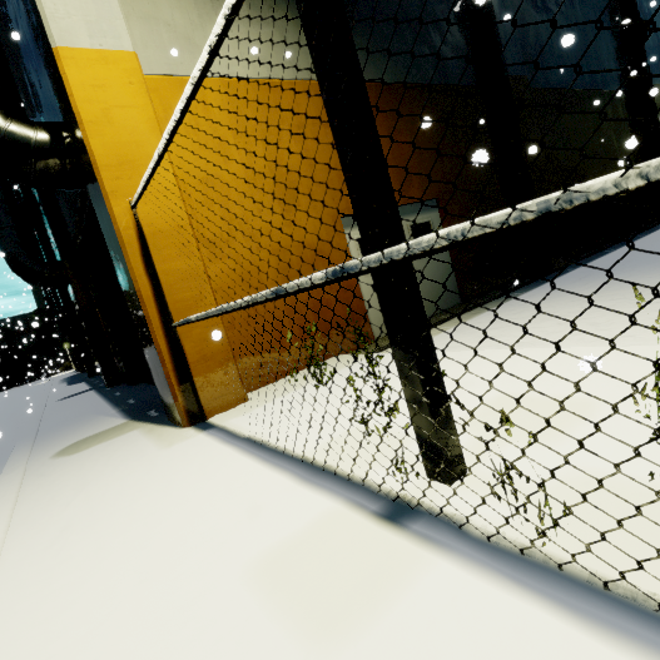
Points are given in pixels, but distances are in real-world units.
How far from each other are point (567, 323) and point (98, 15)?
7345mm

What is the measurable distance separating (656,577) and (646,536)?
39cm

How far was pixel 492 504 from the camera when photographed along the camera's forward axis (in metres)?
2.11

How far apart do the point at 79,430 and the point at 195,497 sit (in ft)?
18.4

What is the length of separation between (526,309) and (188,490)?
641 cm

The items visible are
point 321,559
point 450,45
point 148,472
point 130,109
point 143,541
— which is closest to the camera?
point 321,559

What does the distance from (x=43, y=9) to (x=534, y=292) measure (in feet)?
30.8

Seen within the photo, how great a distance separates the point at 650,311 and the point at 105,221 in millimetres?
7068

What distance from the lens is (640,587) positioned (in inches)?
57.9

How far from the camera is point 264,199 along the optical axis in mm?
6716

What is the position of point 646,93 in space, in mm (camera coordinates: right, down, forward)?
(12064, -9061, 16112)

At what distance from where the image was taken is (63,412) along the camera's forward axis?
34.3ft

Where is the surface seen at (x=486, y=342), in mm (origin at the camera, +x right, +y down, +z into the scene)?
(2244, 183, 5936)

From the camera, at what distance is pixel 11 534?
134 inches

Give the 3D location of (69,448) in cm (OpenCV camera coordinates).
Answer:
(-408, 186, 602)

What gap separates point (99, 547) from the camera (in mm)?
2757

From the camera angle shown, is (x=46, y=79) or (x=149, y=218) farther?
(x=46, y=79)

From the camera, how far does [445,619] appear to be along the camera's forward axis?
59.8 inches

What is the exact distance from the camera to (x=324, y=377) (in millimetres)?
5893

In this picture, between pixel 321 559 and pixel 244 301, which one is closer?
pixel 321 559

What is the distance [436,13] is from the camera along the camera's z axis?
9656 millimetres

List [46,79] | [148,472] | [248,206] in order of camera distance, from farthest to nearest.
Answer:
[46,79], [248,206], [148,472]

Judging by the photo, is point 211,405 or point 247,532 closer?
point 247,532
